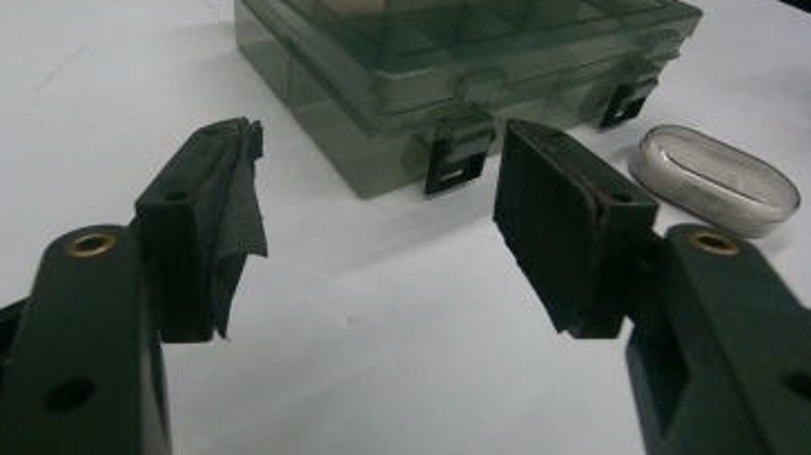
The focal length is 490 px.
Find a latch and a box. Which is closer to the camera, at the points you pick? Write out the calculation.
Latch: pixel (464, 137), depth ≈ 17.8 cm
Box: pixel (408, 61), depth ≈ 15.7 cm
Compare the depths: 15.7 < 17.8
Closer: box
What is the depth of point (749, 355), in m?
0.05
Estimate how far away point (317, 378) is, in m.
0.13
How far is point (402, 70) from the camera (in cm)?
15.2
